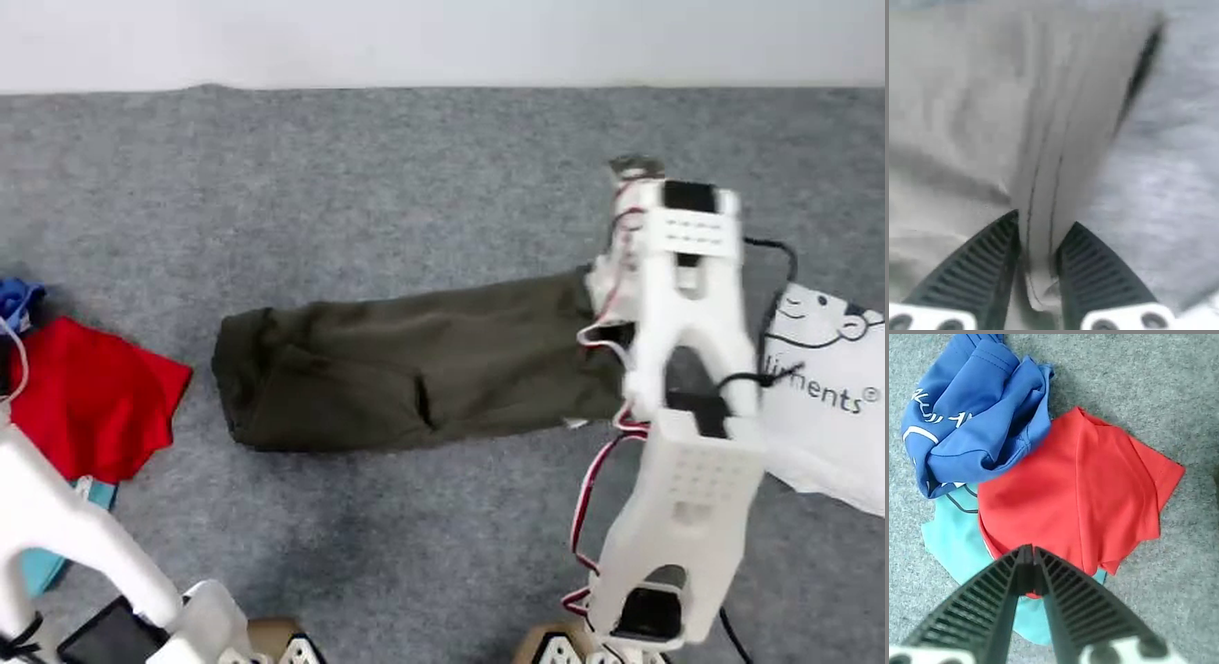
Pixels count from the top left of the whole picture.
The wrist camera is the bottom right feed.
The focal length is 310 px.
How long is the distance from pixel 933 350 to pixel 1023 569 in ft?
1.054

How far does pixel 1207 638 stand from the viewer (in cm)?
26.1

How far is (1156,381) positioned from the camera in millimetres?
285

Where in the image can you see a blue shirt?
(976, 409)

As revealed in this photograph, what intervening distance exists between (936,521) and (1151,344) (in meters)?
0.255

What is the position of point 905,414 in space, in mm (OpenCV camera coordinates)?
(-120, -68, 254)

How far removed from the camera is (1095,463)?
0.812ft

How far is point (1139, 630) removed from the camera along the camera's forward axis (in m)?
0.082

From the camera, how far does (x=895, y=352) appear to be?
1.174ft

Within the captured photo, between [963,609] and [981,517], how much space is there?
159 mm

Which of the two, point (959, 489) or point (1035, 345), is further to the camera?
point (1035, 345)

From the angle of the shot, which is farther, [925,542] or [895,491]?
[895,491]

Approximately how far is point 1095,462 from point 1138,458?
0.047 metres

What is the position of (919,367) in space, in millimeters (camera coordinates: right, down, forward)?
(-150, -146, 348)

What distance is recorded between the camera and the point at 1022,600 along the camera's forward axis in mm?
271

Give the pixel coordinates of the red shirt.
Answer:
(1074, 492)

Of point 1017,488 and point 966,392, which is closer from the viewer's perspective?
point 1017,488

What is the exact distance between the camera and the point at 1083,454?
246mm

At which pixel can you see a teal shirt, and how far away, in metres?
(959, 541), 0.274 metres

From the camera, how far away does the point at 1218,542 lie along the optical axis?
0.870 ft
